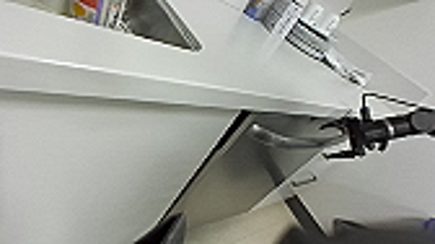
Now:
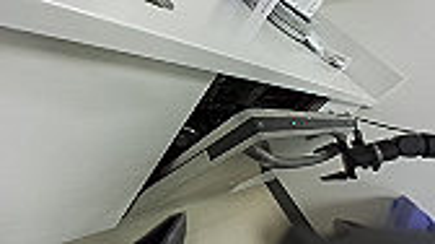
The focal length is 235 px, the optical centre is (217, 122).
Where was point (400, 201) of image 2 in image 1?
[431, 222]
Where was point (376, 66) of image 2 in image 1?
[398, 81]
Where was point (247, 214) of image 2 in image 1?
[266, 230]
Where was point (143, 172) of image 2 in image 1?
[168, 185]
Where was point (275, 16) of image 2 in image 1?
[293, 37]
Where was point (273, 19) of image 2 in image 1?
[291, 39]
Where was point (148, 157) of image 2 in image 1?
[173, 170]
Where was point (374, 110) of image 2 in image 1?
hidden
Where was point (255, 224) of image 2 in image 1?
[274, 241]
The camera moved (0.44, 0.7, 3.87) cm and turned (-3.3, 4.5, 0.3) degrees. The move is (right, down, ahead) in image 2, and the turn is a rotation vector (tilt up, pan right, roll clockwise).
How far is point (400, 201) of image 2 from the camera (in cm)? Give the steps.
Same point in image 1: (431, 222)
Lens distortion: small
Without the rotation = (431, 222) rotated by (3.3, -4.5, -0.3) degrees = (396, 200)
Shift in x = 396 − 400 = -4 px, too small to triangulate
Depth ≈ 115.5 cm
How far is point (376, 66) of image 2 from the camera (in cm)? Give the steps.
Same point in image 1: (398, 81)
Lens distortion: small
Without the rotation = (398, 81) rotated by (3.3, -4.5, -0.3) degrees = (372, 69)
Shift in x = 372 − 376 = -4 px, too small to triangulate
Depth ≈ 122.6 cm
